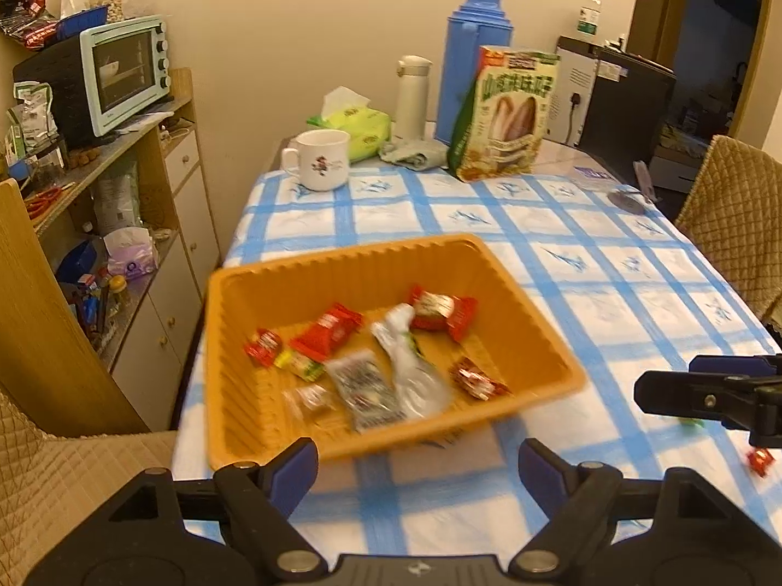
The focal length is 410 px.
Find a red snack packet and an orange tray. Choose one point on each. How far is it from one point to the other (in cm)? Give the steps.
Red snack packet: at (339, 321), depth ≈ 36.8 cm
Orange tray: at (512, 343), depth ≈ 36.3 cm
Difference in the image plane ≈ 15.8 cm
Depth difference = 36.8 − 36.3 = 0.5 cm
Total distance = √(difference in the image plane² + depth difference²) = √(15.8² + 0.5²) = 15.8 cm
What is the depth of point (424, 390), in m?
0.329
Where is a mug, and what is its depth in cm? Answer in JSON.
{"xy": [321, 154], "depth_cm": 55.2}
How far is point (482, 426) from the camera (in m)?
0.336
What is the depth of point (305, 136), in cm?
57.4
